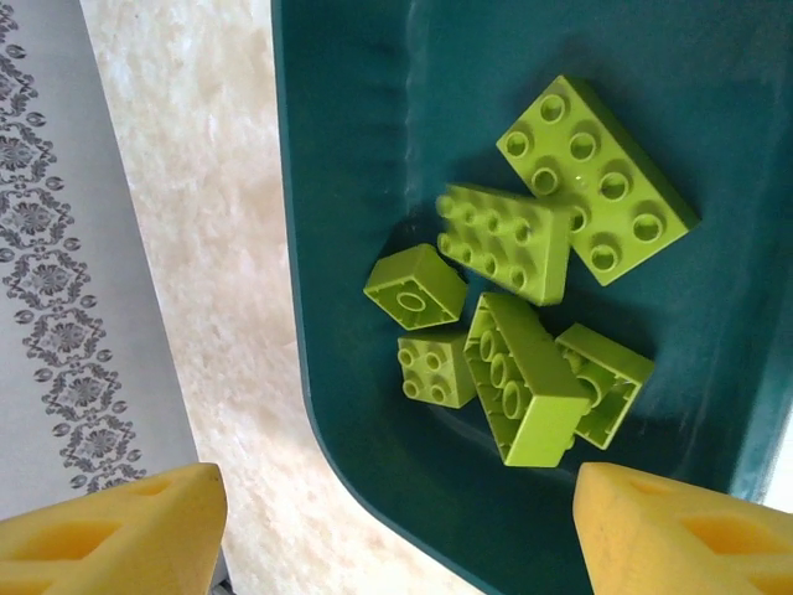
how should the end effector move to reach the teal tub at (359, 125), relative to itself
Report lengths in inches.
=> left 0.6 inches, up 2.0 inches and forward 5.7 inches
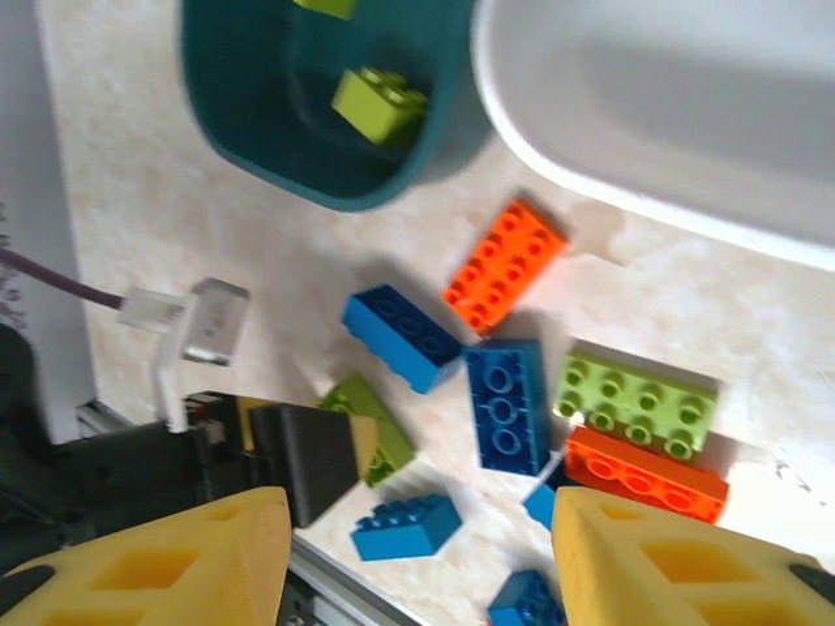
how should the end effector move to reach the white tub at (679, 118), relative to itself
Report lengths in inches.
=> right 3.9 inches, up 2.2 inches and forward 5.4 inches
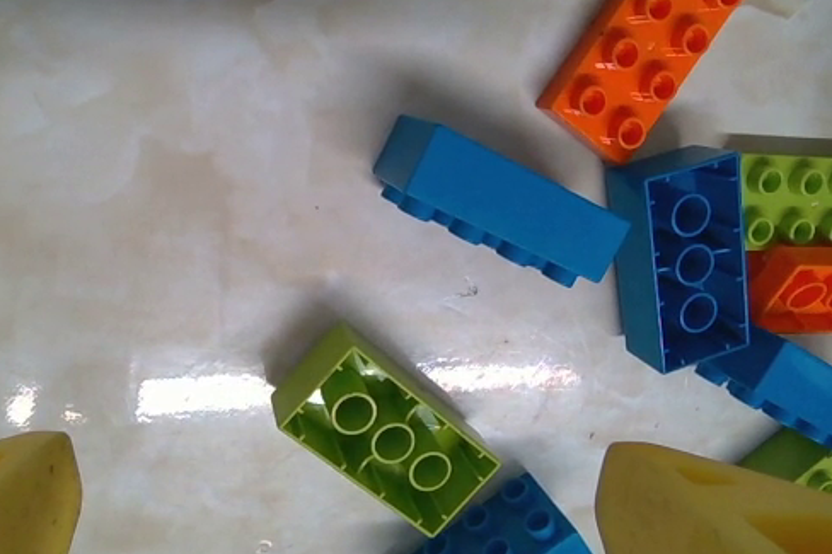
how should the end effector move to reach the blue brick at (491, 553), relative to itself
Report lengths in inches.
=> right 1.9 inches, down 4.4 inches and forward 2.9 inches
